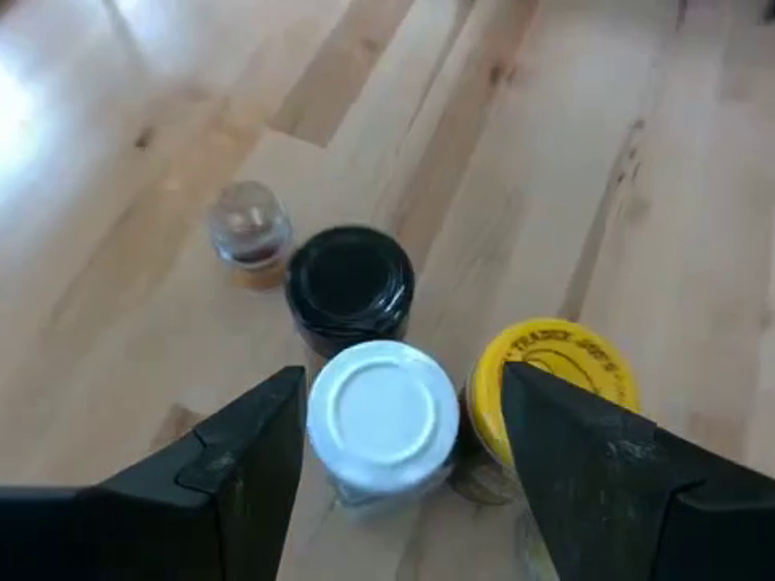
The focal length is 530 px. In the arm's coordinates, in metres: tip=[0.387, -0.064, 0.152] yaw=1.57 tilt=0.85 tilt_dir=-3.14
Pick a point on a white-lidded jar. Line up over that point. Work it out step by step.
White-lidded jar: at (381, 401)
Spot straight below the gripper: (387, 440)
Gap right in the picture ≈ -0.001 m
Gap up in the picture ≈ 0.011 m
Picture right, in the arm's axes = (cos(yaw), sin(yaw)) = (cos(1.57), sin(1.57)) = (0.001, 1.000)
Picture up, in the arm's axes = (-sin(yaw), cos(yaw)) = (-1.000, 0.001)
Move = gap right × picture right + gap up × picture up = -0.001 × (0.001, 1.000) + 0.011 × (-1.000, 0.001) = (-0.011, -0.001) m
Goal = tip + move = (0.387, -0.064) + (-0.011, -0.001) = (0.376, -0.065) m
Distance to move = √((-0.011)² + (-0.001)²) = 0.011 m
Already lined up (within 0.02 m)? 0.011 < 0.02, so yes
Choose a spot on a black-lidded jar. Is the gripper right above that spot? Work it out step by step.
Black-lidded jar: at (349, 273)
Spot straight below the gripper: (387, 440)
Gap right in the picture ≈ -0.010 m
Gap up in the picture ≈ 0.057 m
Picture right, in the arm's axes = (cos(yaw), sin(yaw)) = (cos(1.57), sin(1.57)) = (0.001, 1.000)
Picture up, in the arm's axes = (-sin(yaw), cos(yaw)) = (-1.000, 0.001)
Move = gap right × picture right + gap up × picture up = -0.010 × (0.001, 1.000) + 0.057 × (-1.000, 0.001) = (-0.057, -0.010) m
Goal = tip + move = (0.387, -0.064) + (-0.057, -0.010) = (0.330, -0.074) m
Distance to move = √((-0.057)² + (-0.010)²) = 0.058 m
Lined up (within 0.02 m)? 0.058 ≥ 0.02, so no
